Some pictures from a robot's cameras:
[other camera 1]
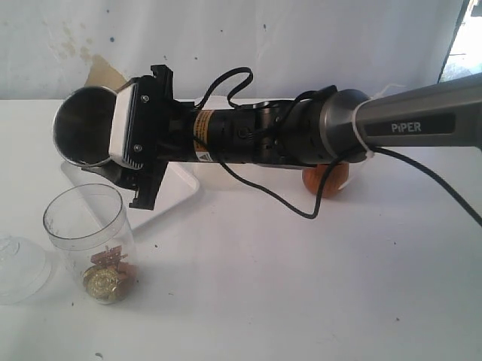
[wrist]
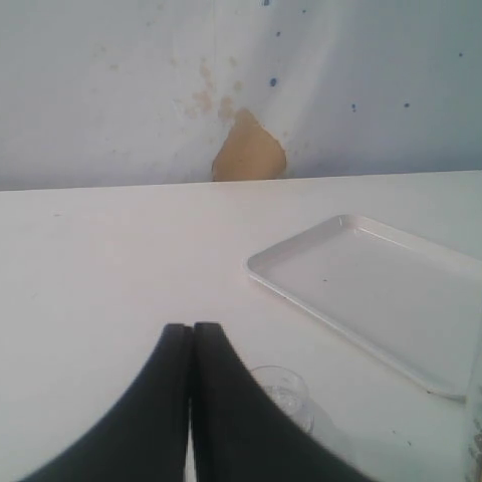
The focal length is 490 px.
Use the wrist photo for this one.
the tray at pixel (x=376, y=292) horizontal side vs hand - right
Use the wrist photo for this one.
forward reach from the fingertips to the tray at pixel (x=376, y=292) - 30.3cm
